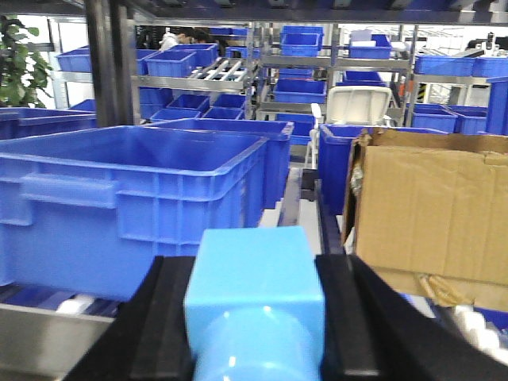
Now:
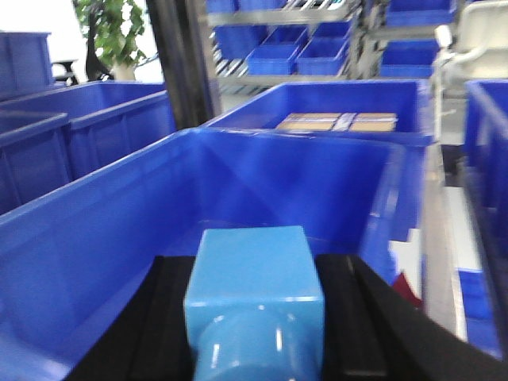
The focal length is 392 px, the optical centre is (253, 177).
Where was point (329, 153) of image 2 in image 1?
[224, 143]
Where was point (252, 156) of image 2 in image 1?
[170, 146]
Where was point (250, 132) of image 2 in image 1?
[170, 130]
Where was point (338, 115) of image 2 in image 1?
hidden
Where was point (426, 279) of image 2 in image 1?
[284, 220]
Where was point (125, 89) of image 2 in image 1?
[50, 113]
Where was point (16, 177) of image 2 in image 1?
out of view
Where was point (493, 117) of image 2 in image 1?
[326, 133]
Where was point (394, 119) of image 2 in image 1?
hidden
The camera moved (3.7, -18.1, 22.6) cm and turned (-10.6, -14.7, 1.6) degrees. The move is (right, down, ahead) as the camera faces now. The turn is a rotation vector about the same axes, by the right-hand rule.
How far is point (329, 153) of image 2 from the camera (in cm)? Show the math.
Same point in image 1: (224, 143)
Lens distortion: small
Corrected for the turn = (224, 143) rotated by (10.6, 14.7, -1.6) degrees = (324, 66)
Shift in y = 66 - 153 = -87 px
Pixels from centre = 66 - 177 = -111 px
Depth = (focal length · move down - pixels from centre · move ahead) / shift = (392 · (-18.1) - (-111) · 22.6) / (-87) = (-7095.2 - (-2508.6)) / (-87) = -4586.6 / (-87) = 52.7 cm
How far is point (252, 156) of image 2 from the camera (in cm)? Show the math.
Same point in image 1: (170, 146)
Lens distortion: small
Corrected for the turn = (170, 146) rotated by (10.6, 14.7, -1.6) degrees = (269, 73)
Shift in y = 73 - 156 = -83 px
Pixels from centre = 73 - 177 = -104 px
Depth = (focal length · move down - pixels from centre · move ahead) / shift = (392 · (-18.1) - (-104) · 22.6) / (-83) = (-7095.2 - (-2350.4)) / (-83) = -4744.8 / (-83) = 57.2 cm
